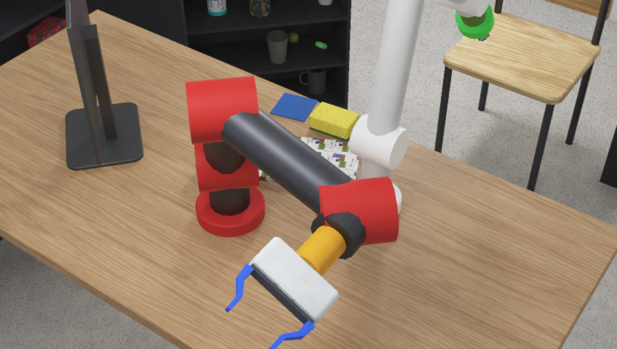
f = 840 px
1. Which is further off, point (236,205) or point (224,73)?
Point (224,73)
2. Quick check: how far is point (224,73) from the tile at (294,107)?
23 cm
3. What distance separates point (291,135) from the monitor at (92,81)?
60 cm
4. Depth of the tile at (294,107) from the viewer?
202 cm
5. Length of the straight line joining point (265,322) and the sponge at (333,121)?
56 cm
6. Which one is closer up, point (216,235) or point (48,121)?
Point (216,235)
